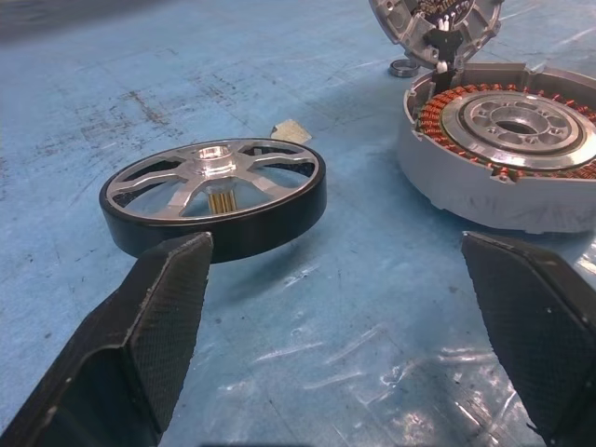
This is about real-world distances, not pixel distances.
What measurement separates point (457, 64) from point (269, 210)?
12.6cm

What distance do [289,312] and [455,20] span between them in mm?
156

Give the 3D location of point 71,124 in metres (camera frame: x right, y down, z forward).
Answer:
(-0.139, -0.062, 0.223)

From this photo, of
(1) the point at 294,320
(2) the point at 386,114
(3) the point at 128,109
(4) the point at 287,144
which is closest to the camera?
(1) the point at 294,320

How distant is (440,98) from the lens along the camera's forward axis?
0.167 meters

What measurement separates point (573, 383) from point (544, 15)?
339 mm

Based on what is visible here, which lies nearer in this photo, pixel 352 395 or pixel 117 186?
pixel 352 395

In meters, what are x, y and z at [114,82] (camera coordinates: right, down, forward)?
(-0.131, -0.102, 0.259)

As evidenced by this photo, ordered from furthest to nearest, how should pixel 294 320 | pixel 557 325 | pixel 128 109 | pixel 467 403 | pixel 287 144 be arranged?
1. pixel 128 109
2. pixel 287 144
3. pixel 294 320
4. pixel 467 403
5. pixel 557 325

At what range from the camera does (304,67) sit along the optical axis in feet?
0.843

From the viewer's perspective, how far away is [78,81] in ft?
0.867

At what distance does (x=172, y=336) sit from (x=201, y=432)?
4.3 centimetres

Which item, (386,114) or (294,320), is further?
(386,114)

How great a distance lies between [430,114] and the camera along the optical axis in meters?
0.160

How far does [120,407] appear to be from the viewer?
0.061 meters

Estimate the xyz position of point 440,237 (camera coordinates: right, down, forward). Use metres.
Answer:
(0.056, 0.005, 0.144)

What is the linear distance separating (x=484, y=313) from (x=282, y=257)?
73 millimetres

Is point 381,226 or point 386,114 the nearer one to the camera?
point 381,226

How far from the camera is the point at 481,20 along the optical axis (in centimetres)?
17.5

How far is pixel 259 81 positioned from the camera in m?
0.246

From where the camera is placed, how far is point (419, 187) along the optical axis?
0.486 feet

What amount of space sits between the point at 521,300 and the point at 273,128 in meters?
0.159

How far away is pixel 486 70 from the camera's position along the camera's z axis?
17.2cm
